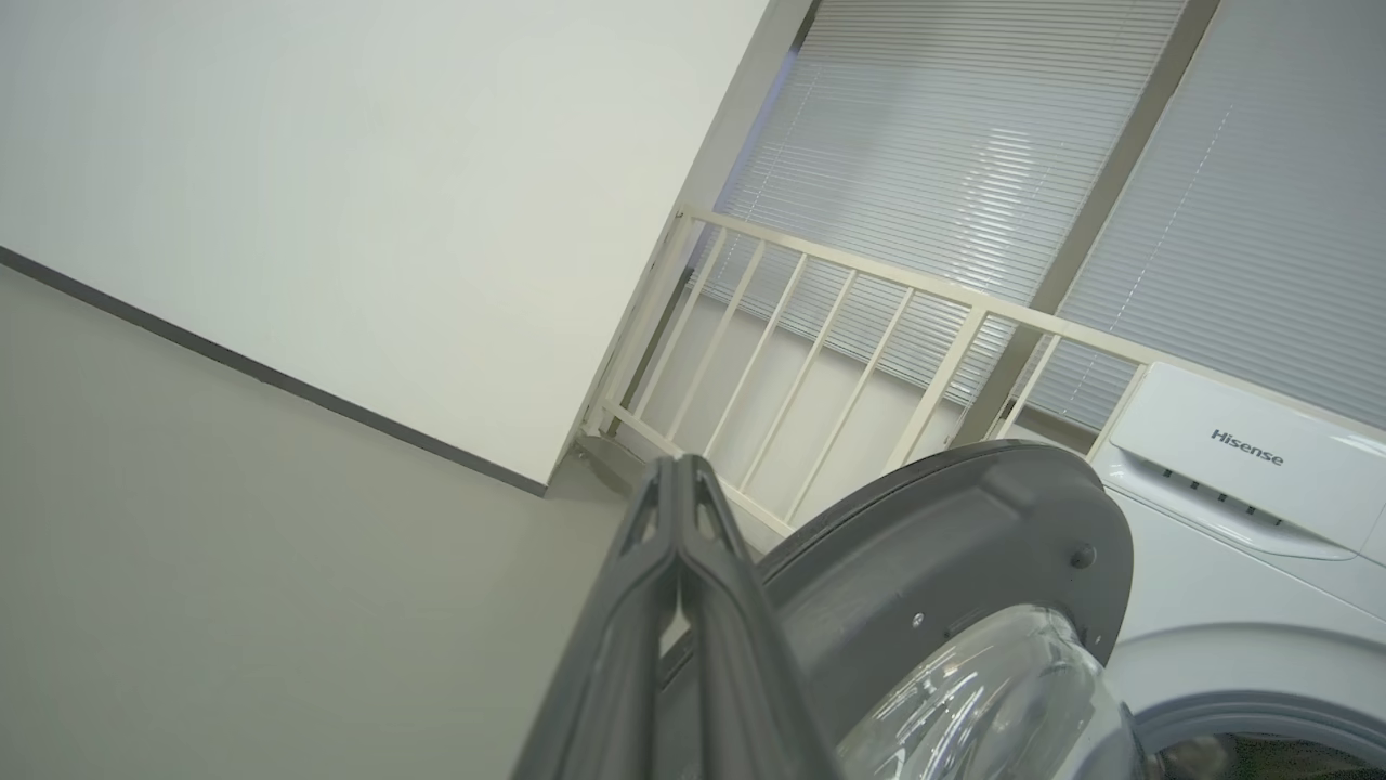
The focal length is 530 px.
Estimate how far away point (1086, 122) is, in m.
1.32
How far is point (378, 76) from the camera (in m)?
1.29
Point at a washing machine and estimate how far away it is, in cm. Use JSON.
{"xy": [1243, 483], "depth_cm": 42.3}
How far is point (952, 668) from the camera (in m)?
0.24
